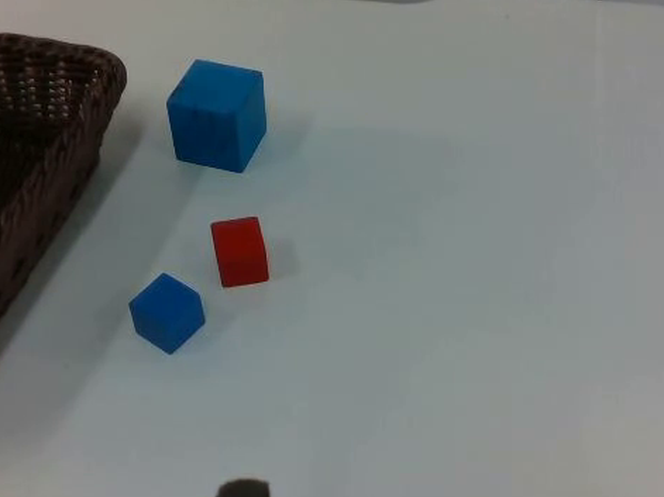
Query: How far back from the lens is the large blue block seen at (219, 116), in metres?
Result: Approximately 0.559 metres.
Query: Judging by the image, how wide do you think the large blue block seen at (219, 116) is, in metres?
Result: Approximately 0.072 metres.
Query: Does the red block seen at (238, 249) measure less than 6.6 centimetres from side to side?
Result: Yes.
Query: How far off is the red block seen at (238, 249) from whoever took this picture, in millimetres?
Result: Approximately 505 millimetres.
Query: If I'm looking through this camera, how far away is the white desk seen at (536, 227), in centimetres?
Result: Approximately 54.7 centimetres.
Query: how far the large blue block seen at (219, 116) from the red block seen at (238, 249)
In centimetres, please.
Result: Approximately 10.7 centimetres.
